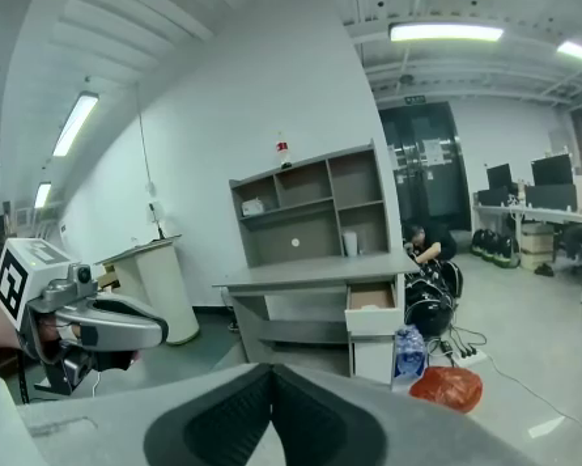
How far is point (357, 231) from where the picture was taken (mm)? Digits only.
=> 1169
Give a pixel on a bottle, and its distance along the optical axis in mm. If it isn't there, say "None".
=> (410, 354), 883 mm
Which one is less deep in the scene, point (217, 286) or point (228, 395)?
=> point (228, 395)
